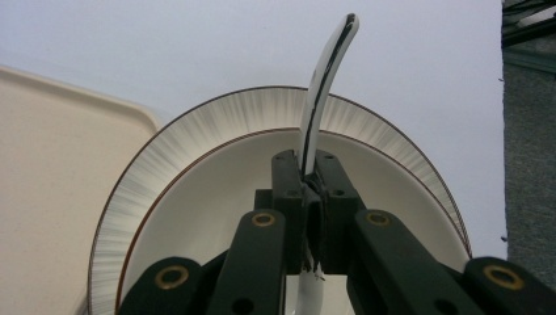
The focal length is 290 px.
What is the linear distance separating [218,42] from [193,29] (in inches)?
1.08

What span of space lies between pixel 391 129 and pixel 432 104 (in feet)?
0.227

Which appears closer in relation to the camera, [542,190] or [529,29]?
[542,190]

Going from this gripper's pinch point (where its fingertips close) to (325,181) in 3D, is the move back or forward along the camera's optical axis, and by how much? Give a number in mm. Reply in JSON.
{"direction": "back", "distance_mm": 29}

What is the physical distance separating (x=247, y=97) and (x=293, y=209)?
0.111m

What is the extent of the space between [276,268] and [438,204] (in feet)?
0.245

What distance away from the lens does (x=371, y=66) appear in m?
0.227

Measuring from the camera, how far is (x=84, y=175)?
0.182 meters

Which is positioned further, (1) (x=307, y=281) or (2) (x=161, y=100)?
(2) (x=161, y=100)

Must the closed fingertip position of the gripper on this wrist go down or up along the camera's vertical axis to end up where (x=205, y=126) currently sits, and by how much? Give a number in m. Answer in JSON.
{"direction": "up", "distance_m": 0.025}

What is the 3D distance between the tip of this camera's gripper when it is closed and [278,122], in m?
0.069

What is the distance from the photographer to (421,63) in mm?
228

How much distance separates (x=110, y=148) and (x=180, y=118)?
0.063 metres

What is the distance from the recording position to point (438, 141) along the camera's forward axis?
0.652 feet

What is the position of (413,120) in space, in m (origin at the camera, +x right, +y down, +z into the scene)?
(0.098, -0.027, 0.205)

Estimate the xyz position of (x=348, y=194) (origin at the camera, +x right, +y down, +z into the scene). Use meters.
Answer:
(0.019, 0.010, 0.077)

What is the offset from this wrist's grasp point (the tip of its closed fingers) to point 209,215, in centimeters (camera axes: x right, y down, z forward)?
(-3.7, 1.7, 0.4)

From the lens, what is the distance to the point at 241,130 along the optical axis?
18.2 centimetres

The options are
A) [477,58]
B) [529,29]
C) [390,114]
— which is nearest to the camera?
[390,114]

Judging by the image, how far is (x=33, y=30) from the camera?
24.0 cm

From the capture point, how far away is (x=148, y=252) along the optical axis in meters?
0.098

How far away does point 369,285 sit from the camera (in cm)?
6.6

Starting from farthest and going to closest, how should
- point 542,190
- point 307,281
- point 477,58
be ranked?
point 542,190 > point 477,58 > point 307,281

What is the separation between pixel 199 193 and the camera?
11.1cm

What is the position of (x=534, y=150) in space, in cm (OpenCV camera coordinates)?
(89.0, -2.4, 98.1)

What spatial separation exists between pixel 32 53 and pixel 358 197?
0.284 m

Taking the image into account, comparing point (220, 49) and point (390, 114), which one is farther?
point (220, 49)
